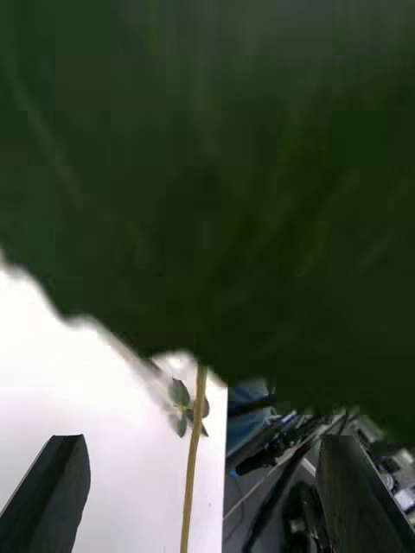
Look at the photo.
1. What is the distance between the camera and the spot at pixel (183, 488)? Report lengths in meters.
roughly 0.437 m
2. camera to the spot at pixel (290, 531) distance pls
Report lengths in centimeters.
roughly 188.0 cm
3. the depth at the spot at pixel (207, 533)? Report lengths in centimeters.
roughly 41.3 cm
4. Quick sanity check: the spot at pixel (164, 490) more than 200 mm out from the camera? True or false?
true
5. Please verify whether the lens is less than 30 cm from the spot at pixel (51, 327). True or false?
false
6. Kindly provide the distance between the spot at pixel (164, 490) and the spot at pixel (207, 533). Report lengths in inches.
roughly 3.0 in
